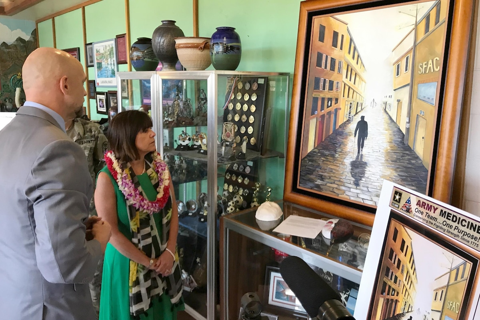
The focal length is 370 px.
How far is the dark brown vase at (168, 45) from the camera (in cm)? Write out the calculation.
Edge pixels: (174, 20), (161, 70)
Actual span ≈ 31.6 cm
Apparent span = √((174 − 161)² + (70 − 20)²) = 52 px
Depth = focal length × actual span ÷ apparent span = 370 × 31.6 ÷ 52 = 224.8 cm
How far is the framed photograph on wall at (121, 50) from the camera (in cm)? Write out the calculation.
Edge pixels: (120, 34), (122, 64)
Actual span ≈ 28.3 cm
Apparent span = √((122 − 120)² + (64 − 34)²) = 30 px
Depth = focal length × actual span ÷ apparent span = 370 × 28.3 ÷ 30 = 349.0 cm
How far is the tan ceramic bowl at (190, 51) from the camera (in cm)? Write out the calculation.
Edge pixels: (176, 53), (210, 53)
Actual span ≈ 18.8 cm
Apparent span = 210 − 176 = 34 px
Depth = focal length × actual span ÷ apparent span = 370 × 18.8 ÷ 34 = 204.6 cm
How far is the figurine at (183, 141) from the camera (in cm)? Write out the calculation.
Edge pixels: (184, 130), (180, 150)
Actual span ≈ 12.7 cm
Apparent span = √((184 − 180)² + (150 − 130)²) = 20 px
Depth = focal length × actual span ÷ apparent span = 370 × 12.7 ÷ 20 = 234.9 cm
